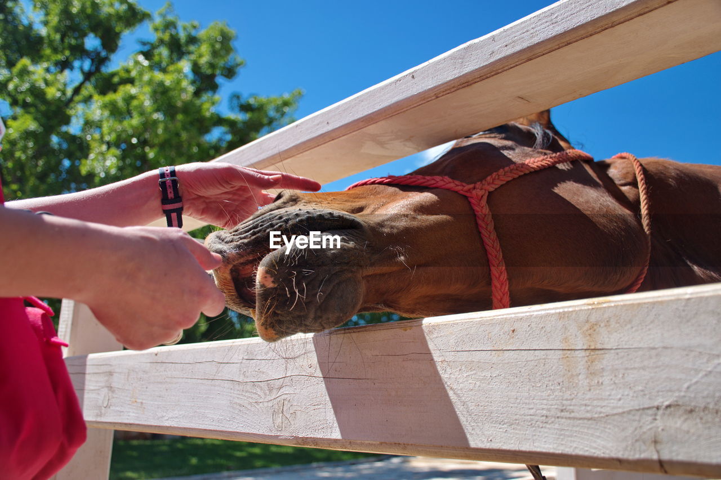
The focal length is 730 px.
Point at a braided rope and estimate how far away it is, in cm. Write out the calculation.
Pixel: (486, 215)
Opposite edges: (345, 189), (646, 215)
Apparent span = √((646 − 345)² + (215 − 189)²) = 302 px
Actual span ≈ 38.0 cm
Depth = focal length × actual span / apparent span = 730 × 38.0 / 302 = 91.9 cm
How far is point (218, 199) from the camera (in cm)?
104.4
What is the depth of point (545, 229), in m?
0.940
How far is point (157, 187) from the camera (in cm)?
99.0
